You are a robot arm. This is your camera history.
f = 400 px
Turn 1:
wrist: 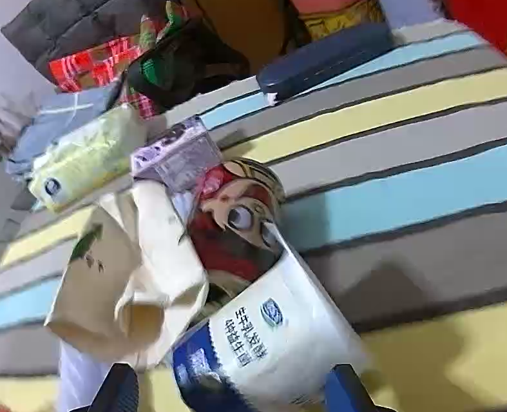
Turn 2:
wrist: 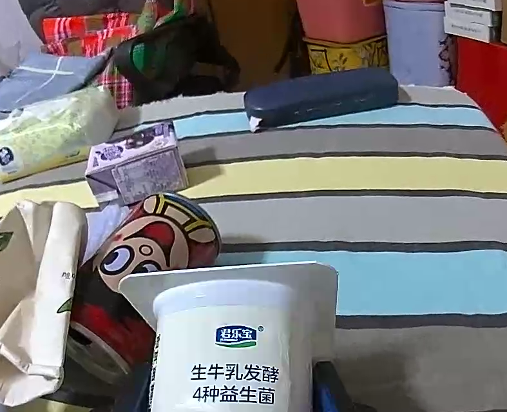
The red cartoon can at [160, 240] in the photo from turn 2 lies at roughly 170 millimetres from the camera.
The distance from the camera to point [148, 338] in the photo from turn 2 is 153 millimetres.
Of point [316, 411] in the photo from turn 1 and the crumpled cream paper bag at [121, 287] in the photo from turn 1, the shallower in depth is point [316, 411] in the photo from turn 1.
